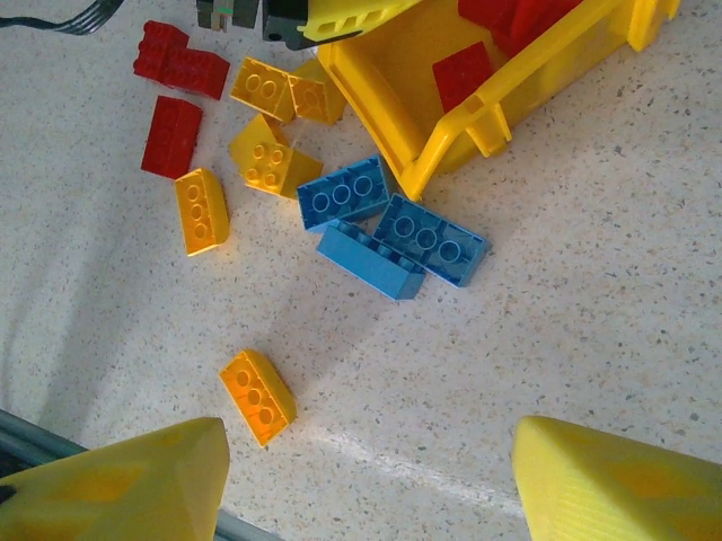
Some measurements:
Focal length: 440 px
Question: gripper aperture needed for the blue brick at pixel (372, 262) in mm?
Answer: 25 millimetres

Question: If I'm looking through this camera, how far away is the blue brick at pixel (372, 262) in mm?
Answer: 267 millimetres

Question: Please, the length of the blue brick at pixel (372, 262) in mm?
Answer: 69 millimetres

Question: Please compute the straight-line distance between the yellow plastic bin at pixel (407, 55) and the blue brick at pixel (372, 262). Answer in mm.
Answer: 140 millimetres

